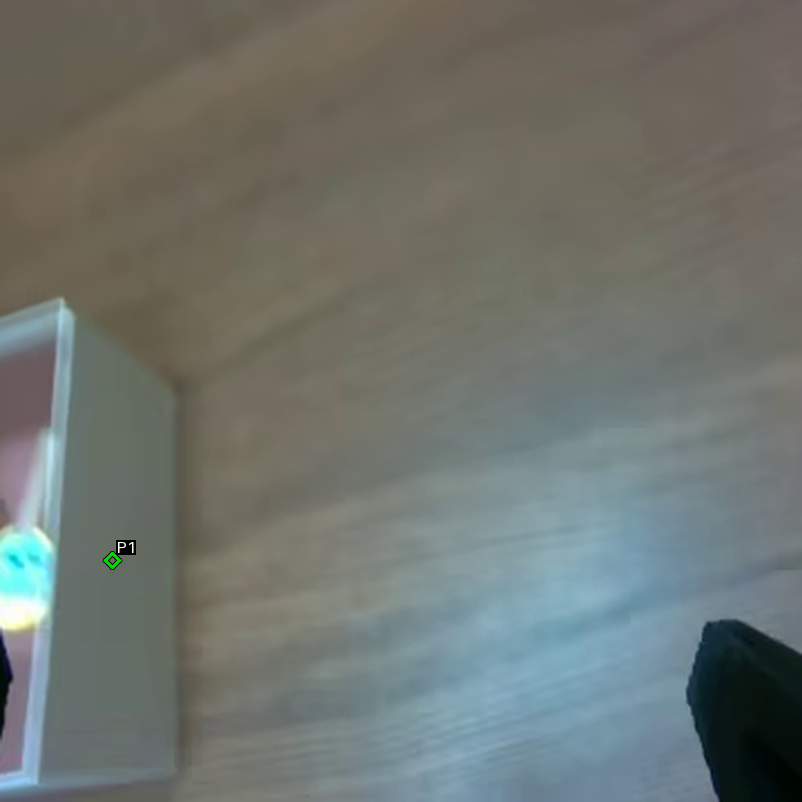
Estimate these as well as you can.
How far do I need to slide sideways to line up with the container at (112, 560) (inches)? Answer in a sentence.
My estimate is 3.8 inches to the left.
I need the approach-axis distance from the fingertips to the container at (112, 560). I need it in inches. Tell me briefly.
6.8 inches ahead.
